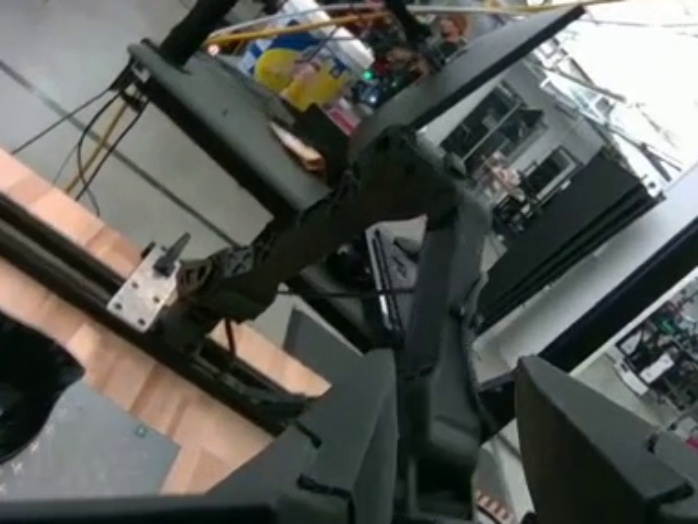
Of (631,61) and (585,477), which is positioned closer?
(585,477)

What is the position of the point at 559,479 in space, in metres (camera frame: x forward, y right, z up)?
(0.080, 0.030, -0.031)

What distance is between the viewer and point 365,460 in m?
0.068

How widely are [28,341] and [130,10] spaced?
190.30 inches

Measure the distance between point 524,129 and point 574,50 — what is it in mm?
665

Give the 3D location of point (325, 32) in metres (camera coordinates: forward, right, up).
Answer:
(1.319, -0.049, 0.502)

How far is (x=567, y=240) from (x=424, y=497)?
13.124ft

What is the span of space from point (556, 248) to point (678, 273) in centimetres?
364.7

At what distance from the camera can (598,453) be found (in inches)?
2.67

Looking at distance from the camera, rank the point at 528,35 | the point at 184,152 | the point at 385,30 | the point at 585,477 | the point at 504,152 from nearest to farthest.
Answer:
1. the point at 585,477
2. the point at 528,35
3. the point at 385,30
4. the point at 184,152
5. the point at 504,152

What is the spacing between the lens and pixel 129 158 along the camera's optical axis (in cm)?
291.9

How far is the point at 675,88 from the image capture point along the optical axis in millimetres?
4051

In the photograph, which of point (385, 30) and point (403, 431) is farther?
point (385, 30)

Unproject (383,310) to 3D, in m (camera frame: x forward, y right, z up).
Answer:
(1.034, 0.062, -0.085)

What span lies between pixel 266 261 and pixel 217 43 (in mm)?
698

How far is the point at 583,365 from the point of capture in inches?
27.31

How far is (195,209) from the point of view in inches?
117.92

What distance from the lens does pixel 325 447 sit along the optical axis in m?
0.069

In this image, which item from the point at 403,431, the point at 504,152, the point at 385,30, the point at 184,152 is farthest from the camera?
the point at 504,152

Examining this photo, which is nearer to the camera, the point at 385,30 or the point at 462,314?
the point at 462,314

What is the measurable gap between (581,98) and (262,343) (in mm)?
4222

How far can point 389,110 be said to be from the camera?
113.8 cm

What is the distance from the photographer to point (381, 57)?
1379 millimetres
